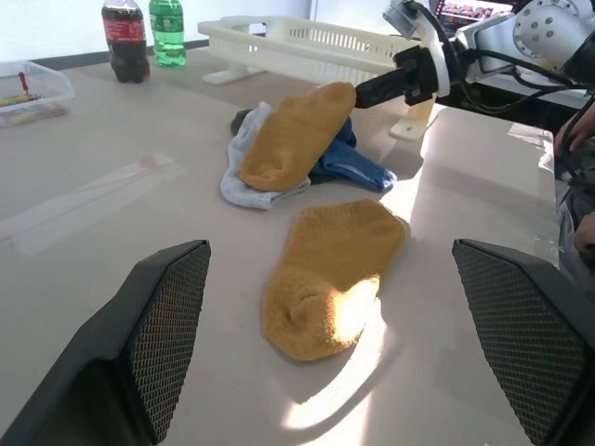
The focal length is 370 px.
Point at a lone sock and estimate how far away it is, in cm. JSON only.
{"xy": [330, 273], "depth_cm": 28.2}
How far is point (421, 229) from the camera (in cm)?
35.9
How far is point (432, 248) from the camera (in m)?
0.335
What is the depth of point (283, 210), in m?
0.362
